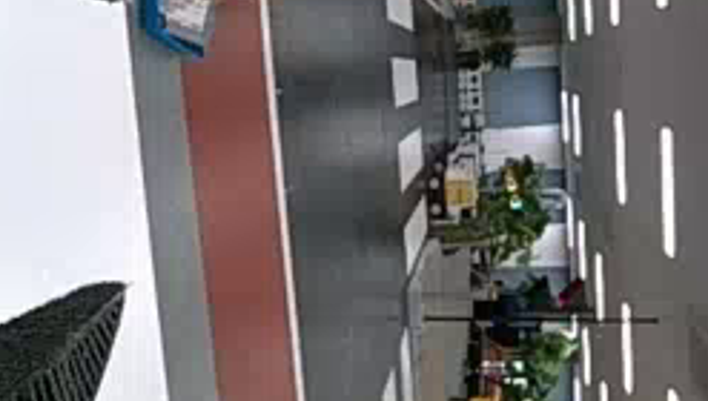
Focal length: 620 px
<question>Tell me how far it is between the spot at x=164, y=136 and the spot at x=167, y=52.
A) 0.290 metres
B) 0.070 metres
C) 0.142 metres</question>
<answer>A) 0.290 metres</answer>
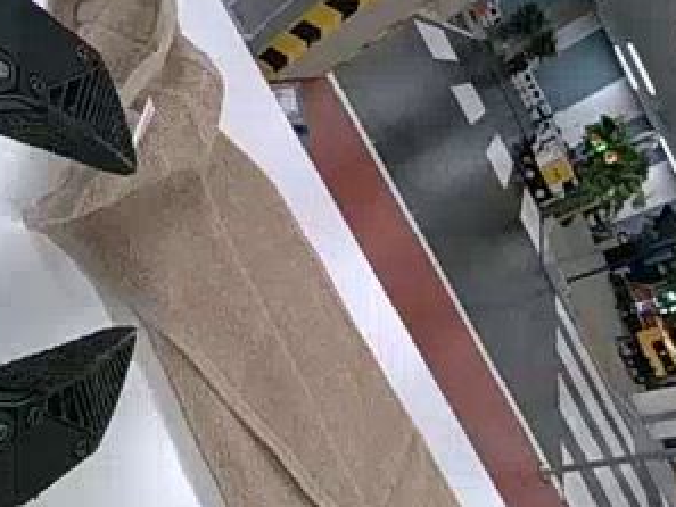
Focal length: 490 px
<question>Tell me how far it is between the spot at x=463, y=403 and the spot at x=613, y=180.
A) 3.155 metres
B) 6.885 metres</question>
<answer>B) 6.885 metres</answer>
